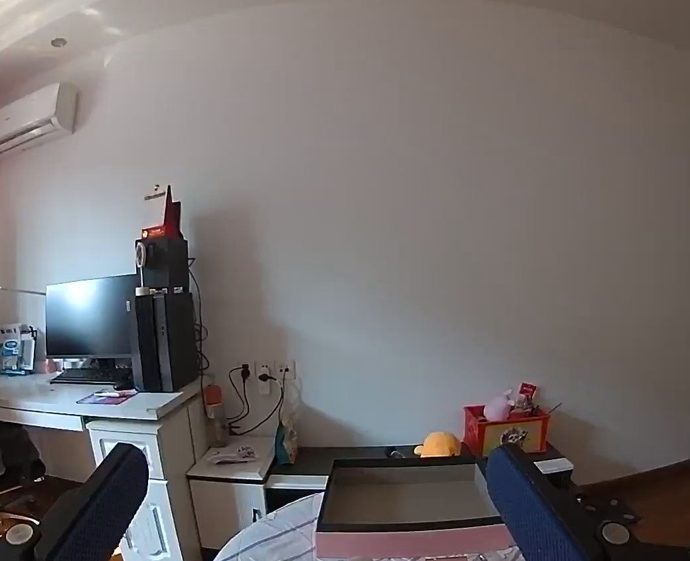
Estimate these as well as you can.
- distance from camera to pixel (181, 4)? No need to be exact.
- 1.6 m.
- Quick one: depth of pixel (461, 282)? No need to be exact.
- 1.7 m.
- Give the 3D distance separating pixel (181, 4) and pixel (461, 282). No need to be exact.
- 1.9 m.
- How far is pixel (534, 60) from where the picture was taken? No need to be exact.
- 1.7 m.
